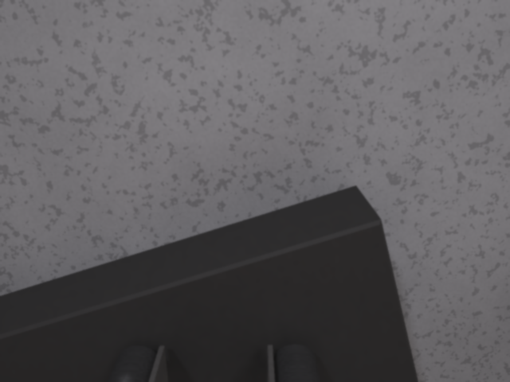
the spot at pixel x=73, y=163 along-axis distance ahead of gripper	1 in
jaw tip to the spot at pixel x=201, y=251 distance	1 in
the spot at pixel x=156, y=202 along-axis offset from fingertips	1 in
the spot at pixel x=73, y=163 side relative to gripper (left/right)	Left
